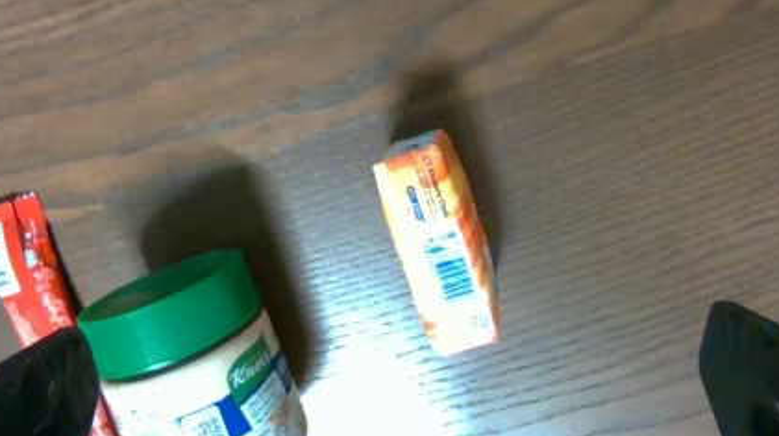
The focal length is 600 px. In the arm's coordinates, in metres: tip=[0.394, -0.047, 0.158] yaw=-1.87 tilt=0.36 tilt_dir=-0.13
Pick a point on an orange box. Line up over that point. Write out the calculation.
Orange box: pixel (428, 200)
Going straight down, the gripper lands at: (404, 225)
Offset right in the picture: about 0.008 m
Offset up in the picture: about 0.009 m
Picture right, in the arm's axes = (cos(yaw), sin(yaw)) = (cos(-1.87), sin(-1.87)) = (-0.295, -0.956)
Picture up, in the arm's axes = (-sin(yaw), cos(yaw)) = (0.956, -0.295)
Move = offset right * picture right + offset up * picture up = 0.008 * (-0.295, -0.956) + 0.009 * (0.956, -0.295) = (0.006, -0.010) m
Goal = tip + move = (0.394, -0.047) + (0.006, -0.010) = (0.400, -0.057) m
Length of the move = sqrt(0.006^2 + (-0.010)^2) = 0.012 m
Lined up to begin with (within 0.02 m)? 0.012 < 0.02, so yes
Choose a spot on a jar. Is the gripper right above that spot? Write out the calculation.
Jar: pixel (197, 383)
Going straight down, the gripper lands at: (404, 225)
Offset right in the picture: about -0.072 m
Offset up in the picture: about -0.056 m
Picture right, in the arm's axes = (cos(yaw), sin(yaw)) = (cos(-1.87), sin(-1.87)) = (-0.295, -0.956)
Picture up, in the arm's axes = (-sin(yaw), cos(yaw)) = (0.956, -0.295)
Move = offset right * picture right + offset up * picture up = -0.072 * (-0.295, -0.956) + (-0.056) * (0.956, -0.295) = (-0.032, 0.085) m
Goal = tip + move = (0.394, -0.047) + (-0.032, 0.085) = (0.362, 0.038) m
Length of the move = sqrt((-0.032)^2 + 0.085^2) = 0.091 m
Lined up (within 0.02 m)? 0.091 >= 0.02, so no
